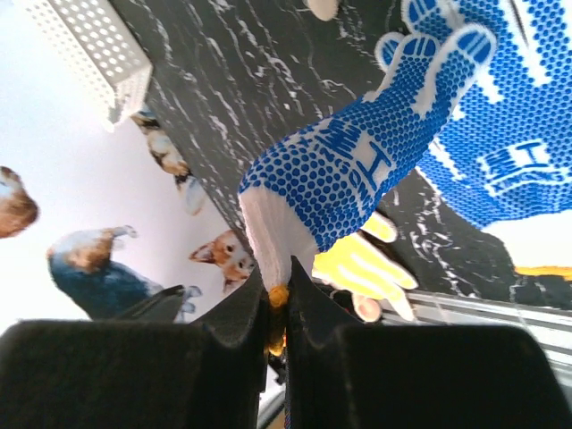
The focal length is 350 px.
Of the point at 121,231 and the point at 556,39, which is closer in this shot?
the point at 556,39

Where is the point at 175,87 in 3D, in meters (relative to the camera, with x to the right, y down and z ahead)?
(-0.178, -0.211, 0.559)

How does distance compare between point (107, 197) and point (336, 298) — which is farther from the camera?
point (107, 197)

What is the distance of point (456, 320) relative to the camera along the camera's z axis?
15.45 inches

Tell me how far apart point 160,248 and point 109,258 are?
0.333 feet

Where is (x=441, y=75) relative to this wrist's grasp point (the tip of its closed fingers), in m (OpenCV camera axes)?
(0.088, -0.098, 0.043)

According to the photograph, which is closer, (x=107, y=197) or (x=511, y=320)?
(x=511, y=320)

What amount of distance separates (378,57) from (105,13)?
489 mm

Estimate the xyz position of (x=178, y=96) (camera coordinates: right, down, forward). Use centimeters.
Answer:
(-17.8, -20.1, 57.4)

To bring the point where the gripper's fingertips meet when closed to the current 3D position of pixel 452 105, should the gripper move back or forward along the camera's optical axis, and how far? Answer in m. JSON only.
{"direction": "forward", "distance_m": 0.050}

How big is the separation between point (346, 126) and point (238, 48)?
28.8 centimetres

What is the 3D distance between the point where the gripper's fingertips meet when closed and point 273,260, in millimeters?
32

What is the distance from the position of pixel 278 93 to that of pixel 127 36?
33.6 cm

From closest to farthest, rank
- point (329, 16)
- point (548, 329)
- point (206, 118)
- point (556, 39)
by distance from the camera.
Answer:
point (556, 39) → point (329, 16) → point (548, 329) → point (206, 118)

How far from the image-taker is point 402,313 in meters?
0.454

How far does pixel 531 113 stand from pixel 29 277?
77.5 cm

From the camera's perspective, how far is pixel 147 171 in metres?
0.760

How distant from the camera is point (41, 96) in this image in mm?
672

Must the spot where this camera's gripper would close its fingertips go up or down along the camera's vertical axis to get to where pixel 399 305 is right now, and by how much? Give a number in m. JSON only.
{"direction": "down", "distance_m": 0.091}

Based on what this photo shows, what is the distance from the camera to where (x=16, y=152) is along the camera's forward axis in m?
0.644

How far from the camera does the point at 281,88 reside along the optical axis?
1.229ft

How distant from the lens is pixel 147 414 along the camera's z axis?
2.8 centimetres

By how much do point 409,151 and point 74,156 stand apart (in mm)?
714

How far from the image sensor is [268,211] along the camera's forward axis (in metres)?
0.127

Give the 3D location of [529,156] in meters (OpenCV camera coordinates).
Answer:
(0.159, -0.040, 0.226)

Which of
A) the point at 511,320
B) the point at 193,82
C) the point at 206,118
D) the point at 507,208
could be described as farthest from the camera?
the point at 206,118

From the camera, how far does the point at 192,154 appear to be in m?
0.676
